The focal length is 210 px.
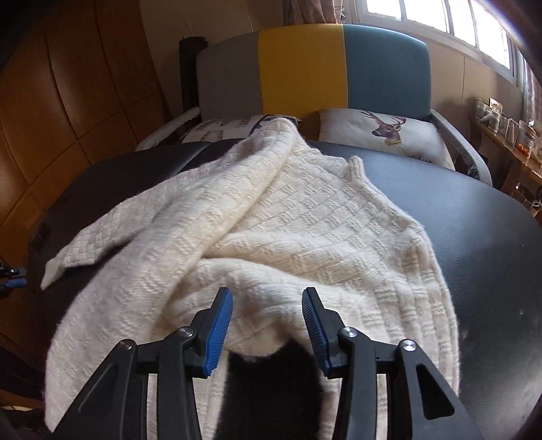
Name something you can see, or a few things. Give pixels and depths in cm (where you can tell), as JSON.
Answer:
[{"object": "black table", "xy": [491, 254]}, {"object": "striped armchair", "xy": [305, 67], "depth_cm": 63.4}, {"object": "cream knit sweater", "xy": [305, 237], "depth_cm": 20.9}]

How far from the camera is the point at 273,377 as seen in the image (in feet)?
0.457

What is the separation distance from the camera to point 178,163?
0.422m

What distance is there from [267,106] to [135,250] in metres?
0.894

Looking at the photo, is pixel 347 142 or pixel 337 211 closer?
pixel 337 211

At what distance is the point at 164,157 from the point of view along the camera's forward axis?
0.473 metres

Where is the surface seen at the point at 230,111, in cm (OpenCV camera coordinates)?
(-17.7, -61.6, 88.5)

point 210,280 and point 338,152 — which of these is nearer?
point 210,280

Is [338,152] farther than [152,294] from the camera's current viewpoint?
Yes

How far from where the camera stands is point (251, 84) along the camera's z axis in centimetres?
75.9

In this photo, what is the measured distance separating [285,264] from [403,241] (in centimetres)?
12.6

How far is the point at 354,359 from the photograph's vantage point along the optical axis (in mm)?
61

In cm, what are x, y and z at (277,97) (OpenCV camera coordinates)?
(4.9, -60.6, 76.8)

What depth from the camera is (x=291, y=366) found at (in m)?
0.143

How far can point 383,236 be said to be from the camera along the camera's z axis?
0.196 meters

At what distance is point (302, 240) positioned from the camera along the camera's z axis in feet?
0.663

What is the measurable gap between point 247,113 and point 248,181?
83.7 cm

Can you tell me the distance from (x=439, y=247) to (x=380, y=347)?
0.666ft
